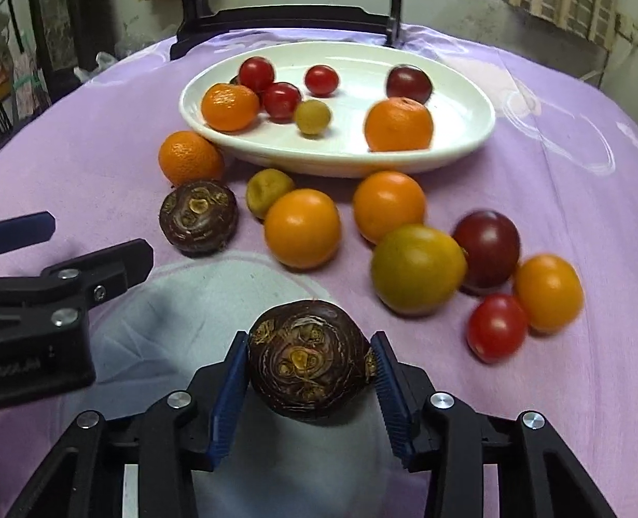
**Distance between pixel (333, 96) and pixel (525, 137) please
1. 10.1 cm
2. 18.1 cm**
2

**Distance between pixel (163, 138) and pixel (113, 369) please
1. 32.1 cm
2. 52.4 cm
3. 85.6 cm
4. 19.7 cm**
4

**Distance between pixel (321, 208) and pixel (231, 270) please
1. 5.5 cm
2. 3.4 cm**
1

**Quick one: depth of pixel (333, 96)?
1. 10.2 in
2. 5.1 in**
1

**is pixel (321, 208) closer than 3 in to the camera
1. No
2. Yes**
1

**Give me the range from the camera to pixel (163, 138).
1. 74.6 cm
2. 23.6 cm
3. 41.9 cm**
2

